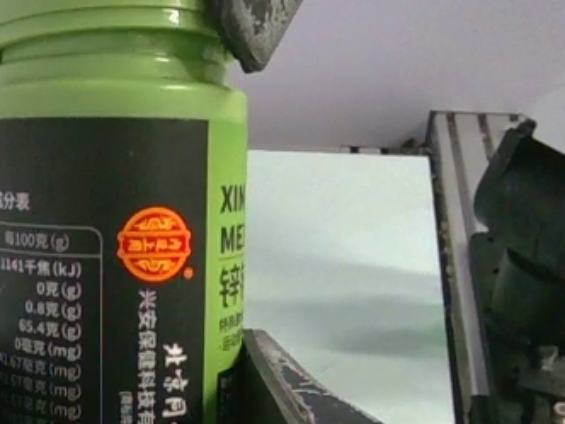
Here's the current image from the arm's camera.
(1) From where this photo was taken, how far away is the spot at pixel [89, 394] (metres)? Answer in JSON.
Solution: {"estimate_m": 0.115}
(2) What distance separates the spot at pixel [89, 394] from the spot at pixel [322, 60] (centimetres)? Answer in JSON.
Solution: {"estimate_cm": 70.2}
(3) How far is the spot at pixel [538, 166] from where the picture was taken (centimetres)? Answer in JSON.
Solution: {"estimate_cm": 46.0}
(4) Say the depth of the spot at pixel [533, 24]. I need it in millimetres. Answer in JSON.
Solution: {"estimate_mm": 758}
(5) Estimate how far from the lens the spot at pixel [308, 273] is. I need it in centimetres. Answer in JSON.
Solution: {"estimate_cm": 60.5}
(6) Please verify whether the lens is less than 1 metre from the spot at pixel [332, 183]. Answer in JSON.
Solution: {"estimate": true}
